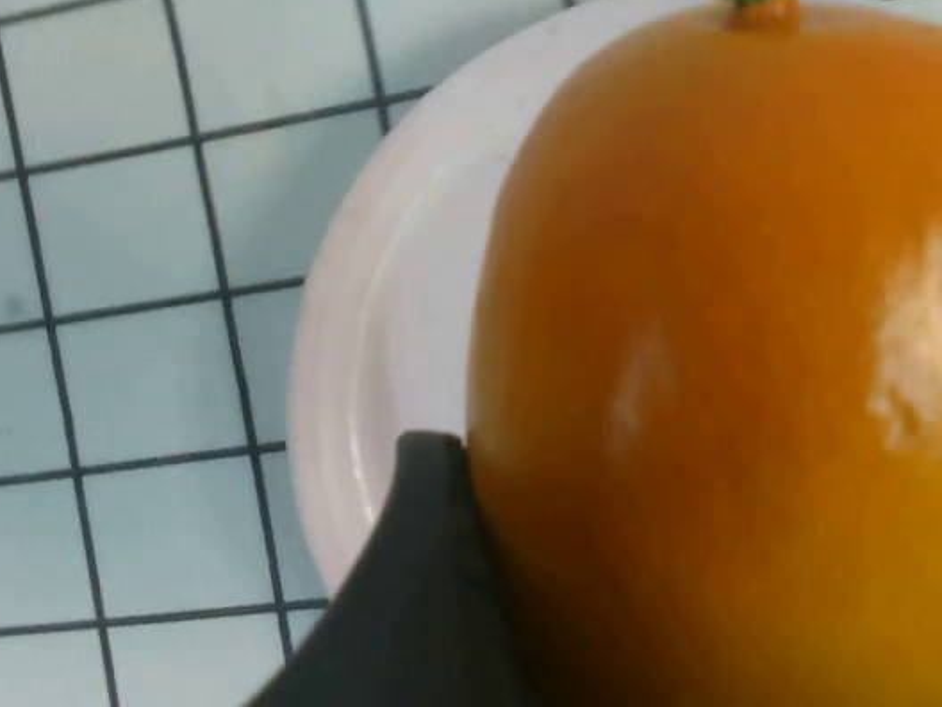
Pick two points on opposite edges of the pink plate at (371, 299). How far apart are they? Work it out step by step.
Real size ~ 12.7 cm
Edges: (296, 499), (588, 2)
Apparent size = sqrt((588 - 296)**2 + (499 - 2)**2) = 576 px
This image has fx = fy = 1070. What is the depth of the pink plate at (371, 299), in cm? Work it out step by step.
Distance from the camera = focal length * real size / apparent size = 1070 * 12.7 / 576 = 23.6 cm
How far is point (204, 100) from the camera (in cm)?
27.2
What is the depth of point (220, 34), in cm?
27.1
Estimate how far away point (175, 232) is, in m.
0.274
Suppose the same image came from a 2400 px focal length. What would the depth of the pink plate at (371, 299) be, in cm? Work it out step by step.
Distance from the camera = focal length * real size / apparent size = 2400 * 12.7 / 576 = 52.9 cm
